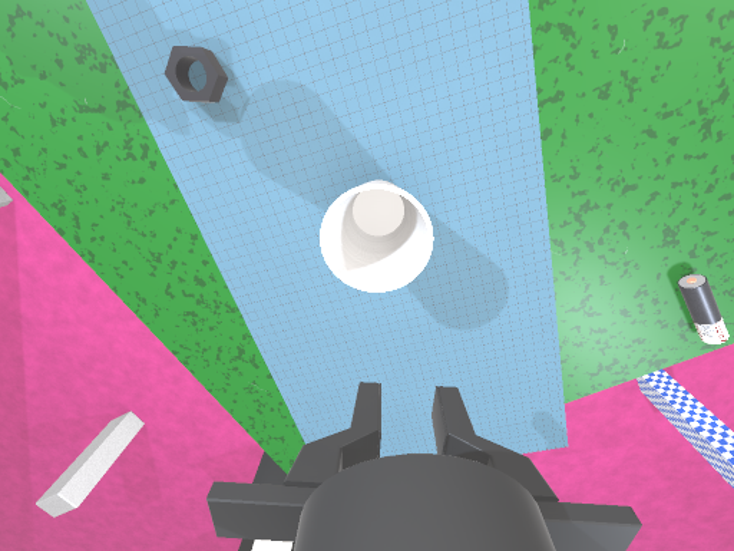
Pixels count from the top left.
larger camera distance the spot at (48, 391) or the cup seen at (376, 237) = spot at (48, 391)
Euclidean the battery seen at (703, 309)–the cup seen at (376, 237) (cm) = 27.5
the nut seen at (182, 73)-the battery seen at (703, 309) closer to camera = nut
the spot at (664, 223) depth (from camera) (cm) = 27.5
